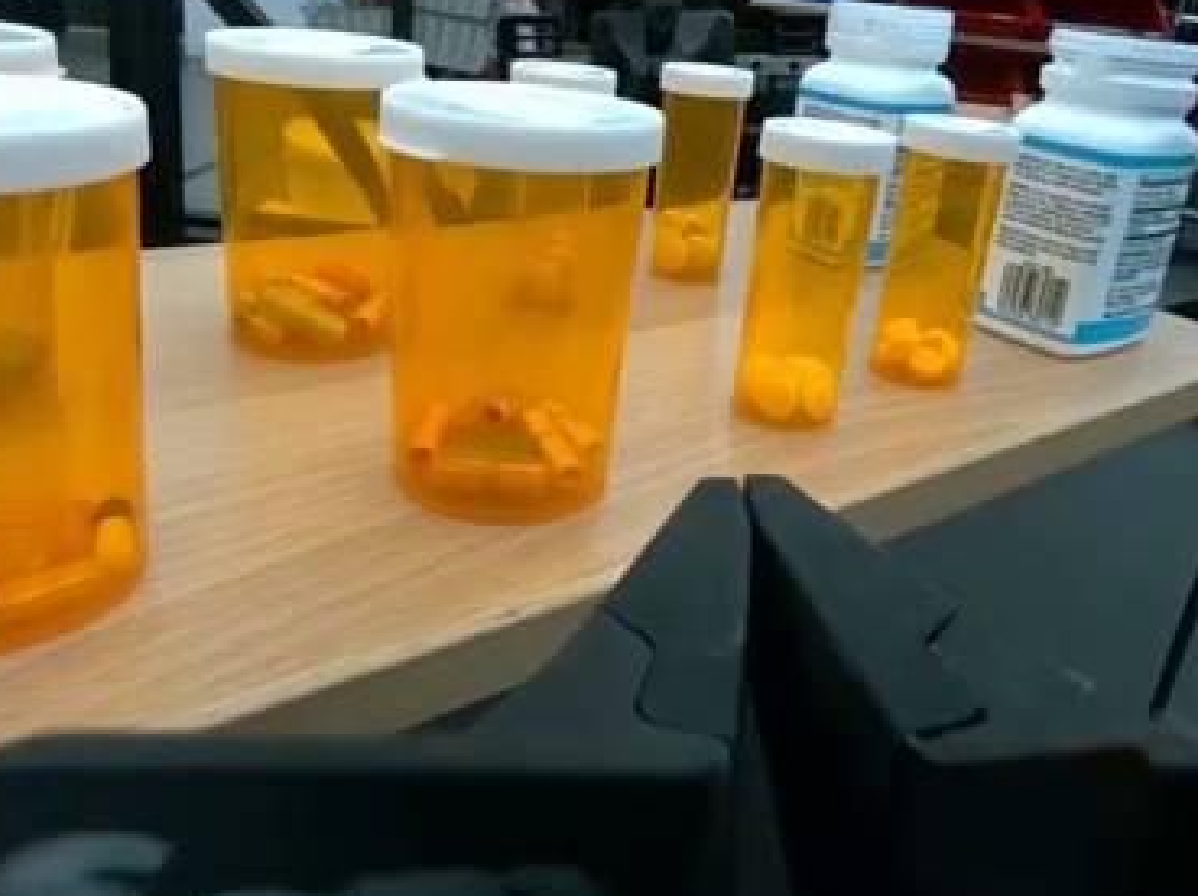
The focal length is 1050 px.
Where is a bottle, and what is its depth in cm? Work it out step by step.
Pixel: (1108, 141)
Edges: (1063, 355), (1125, 36)
Span in the image = √((1125 − 1063)² + (355 − 36)²) = 325 px
Actual span ≈ 8.3 cm
Distance = focal length × actual span / span in the image = 1050 × 8.3 / 325 = 26.8 cm
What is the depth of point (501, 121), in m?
0.15
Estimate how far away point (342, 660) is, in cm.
13.5
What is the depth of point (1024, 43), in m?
4.16
